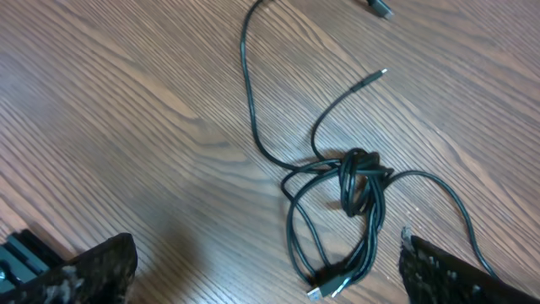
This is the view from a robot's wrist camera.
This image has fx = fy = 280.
How far forward, along the gripper's axis, is the small plug at 385,15 from the tips of the jaws?
A: 10.6 in
B: 7.0 in
-> A
In the wrist camera image, what side-to-side and up-down translation aligns the tool tip with the small plug at 385,15?
A: left: 5.0 in, up: 3.0 in
B: right: 5.0 in, up: 3.0 in
C: right: 5.0 in, down: 3.0 in
D: left: 5.0 in, down: 3.0 in
-> B
